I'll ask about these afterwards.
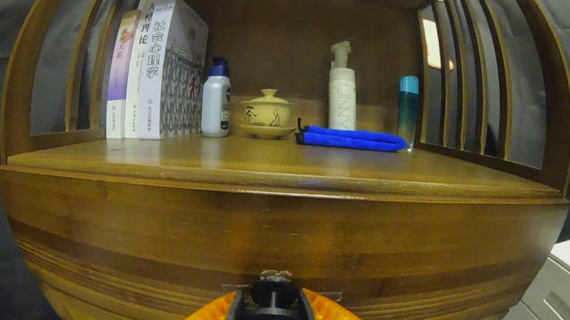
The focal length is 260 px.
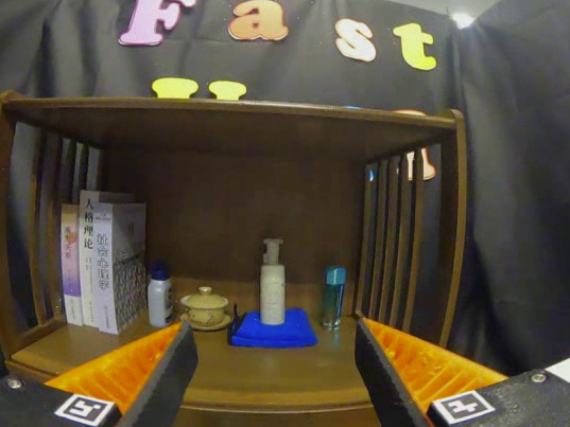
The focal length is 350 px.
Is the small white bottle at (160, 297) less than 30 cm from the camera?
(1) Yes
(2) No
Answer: (2) No
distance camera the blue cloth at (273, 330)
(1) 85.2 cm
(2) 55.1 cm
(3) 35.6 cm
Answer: (2) 55.1 cm
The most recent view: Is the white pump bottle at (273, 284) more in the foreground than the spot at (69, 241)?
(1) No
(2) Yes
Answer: (1) No
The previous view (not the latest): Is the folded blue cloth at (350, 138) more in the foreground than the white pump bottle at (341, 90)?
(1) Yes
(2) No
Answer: (1) Yes
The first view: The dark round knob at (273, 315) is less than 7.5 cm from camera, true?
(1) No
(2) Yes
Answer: (1) No
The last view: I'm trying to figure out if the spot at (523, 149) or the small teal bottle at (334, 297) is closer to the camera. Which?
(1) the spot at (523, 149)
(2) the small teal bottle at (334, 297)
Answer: (2) the small teal bottle at (334, 297)
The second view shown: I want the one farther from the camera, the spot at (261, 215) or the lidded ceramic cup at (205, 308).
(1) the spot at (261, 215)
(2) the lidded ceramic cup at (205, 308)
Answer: (1) the spot at (261, 215)
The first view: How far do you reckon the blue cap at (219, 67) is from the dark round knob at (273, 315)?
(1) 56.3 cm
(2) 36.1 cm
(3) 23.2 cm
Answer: (2) 36.1 cm
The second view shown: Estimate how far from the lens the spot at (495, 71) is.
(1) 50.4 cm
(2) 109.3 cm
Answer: (2) 109.3 cm
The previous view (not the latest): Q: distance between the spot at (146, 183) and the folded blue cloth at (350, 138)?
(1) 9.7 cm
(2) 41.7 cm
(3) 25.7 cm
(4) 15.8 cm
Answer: (3) 25.7 cm
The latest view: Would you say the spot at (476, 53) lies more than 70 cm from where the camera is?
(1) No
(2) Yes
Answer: (2) Yes
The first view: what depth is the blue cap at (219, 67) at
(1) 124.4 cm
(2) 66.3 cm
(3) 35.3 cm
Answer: (3) 35.3 cm
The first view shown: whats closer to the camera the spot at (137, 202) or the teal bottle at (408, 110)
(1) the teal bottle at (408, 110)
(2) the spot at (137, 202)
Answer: (2) the spot at (137, 202)
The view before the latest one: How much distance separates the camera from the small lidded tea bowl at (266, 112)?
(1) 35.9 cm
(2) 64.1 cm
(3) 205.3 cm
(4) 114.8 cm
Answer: (1) 35.9 cm
